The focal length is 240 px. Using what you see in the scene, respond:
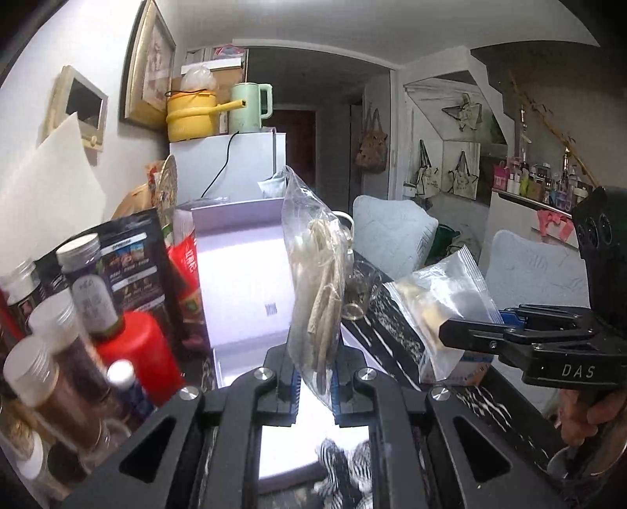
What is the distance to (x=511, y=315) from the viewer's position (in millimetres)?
129

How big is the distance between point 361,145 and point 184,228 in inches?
84.74

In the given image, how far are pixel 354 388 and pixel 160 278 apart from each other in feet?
1.168

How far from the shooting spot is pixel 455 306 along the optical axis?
0.465 ft

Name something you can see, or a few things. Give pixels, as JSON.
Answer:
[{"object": "rope bag", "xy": [317, 281]}]

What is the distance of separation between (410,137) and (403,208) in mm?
1459

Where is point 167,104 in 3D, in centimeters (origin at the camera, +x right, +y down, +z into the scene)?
(-61.6, -68.0, 71.3)

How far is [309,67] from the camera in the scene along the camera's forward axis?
1699 mm

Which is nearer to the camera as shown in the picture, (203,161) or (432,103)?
(203,161)

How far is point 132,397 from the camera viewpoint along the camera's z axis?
175 millimetres

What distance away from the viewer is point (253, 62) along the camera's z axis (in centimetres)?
155.1

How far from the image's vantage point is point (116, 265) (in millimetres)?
262

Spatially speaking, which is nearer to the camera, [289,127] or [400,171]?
[400,171]

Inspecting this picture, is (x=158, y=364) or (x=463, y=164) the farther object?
(x=463, y=164)

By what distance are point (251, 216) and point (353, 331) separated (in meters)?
0.306

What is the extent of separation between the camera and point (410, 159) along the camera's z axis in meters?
1.845

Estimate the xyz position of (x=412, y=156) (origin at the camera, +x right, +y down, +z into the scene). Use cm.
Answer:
(88.4, -95.3, 184.1)

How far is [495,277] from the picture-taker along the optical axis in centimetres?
54.5
